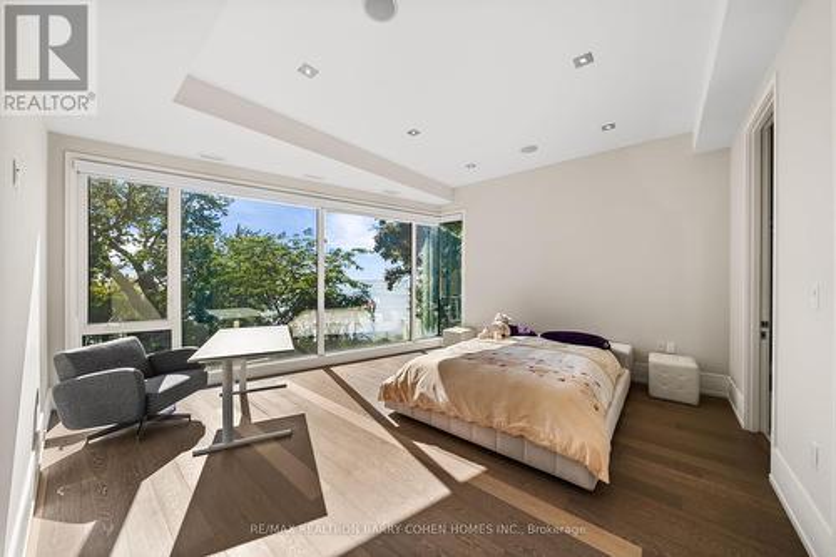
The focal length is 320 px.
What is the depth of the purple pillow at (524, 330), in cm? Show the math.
Edge pixels: (510, 333), (537, 334)
Actual size ≈ 38.4 cm
Size in pixels = √((537 − 510)² + (334 − 333)²) = 27 px
Depth = focal length × actual size ÷ size in pixels = 320 × 38.4 ÷ 27 = 455.1 cm
